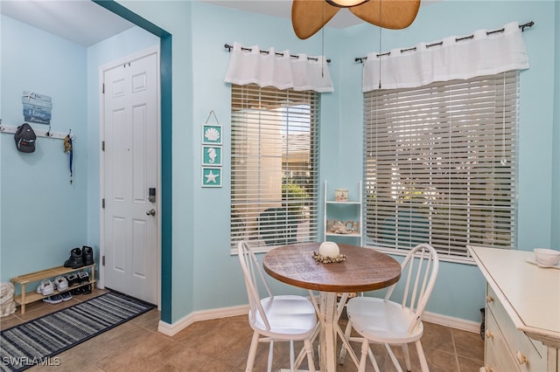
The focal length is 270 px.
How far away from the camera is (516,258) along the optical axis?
1477 millimetres

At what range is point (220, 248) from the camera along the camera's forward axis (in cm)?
243

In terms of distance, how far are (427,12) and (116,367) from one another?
3648 millimetres

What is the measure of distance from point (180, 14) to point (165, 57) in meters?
0.39

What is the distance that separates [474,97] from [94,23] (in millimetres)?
3540

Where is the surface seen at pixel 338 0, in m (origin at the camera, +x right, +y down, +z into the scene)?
(0.28, -0.90, 1.29)

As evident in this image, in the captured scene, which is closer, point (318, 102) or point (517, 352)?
point (517, 352)

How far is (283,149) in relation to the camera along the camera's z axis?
265 centimetres

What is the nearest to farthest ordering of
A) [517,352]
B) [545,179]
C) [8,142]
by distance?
[517,352] < [545,179] < [8,142]

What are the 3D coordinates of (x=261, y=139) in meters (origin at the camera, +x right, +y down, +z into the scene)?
(-0.18, -0.45, 2.59)

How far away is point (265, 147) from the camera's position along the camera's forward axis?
2.60 meters

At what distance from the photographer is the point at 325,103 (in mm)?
2699

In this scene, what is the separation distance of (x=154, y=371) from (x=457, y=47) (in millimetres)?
3273

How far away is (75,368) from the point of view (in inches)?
68.4

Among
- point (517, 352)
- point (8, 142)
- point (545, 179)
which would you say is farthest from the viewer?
point (8, 142)

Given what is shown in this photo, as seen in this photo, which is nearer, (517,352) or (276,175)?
(517,352)

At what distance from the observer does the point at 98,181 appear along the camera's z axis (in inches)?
120

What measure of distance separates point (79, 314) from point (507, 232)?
375 cm

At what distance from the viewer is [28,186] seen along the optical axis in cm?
266

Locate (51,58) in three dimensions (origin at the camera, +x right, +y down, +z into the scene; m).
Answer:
(-2.40, -1.34, 2.81)

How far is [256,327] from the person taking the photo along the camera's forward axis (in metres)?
1.43

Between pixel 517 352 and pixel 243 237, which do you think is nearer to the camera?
pixel 517 352

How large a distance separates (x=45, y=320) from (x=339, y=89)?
3.43m
